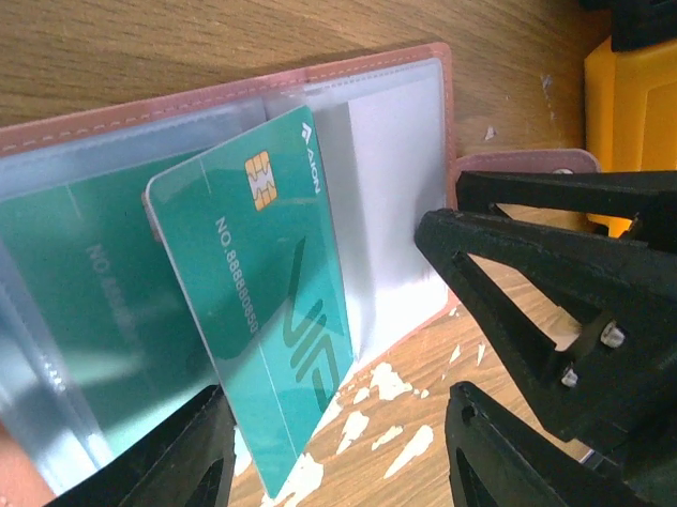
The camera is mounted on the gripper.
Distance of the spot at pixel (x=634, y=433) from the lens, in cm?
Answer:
11.3 cm, roughly.
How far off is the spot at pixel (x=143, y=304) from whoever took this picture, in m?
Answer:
Estimated at 0.088 m.
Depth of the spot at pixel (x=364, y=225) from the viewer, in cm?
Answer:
That's 12.8 cm.
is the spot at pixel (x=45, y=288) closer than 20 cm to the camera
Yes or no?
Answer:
yes
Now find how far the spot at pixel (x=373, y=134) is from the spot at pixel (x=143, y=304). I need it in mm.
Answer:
About 76 mm apart.
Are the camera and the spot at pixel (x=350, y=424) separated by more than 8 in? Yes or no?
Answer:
no
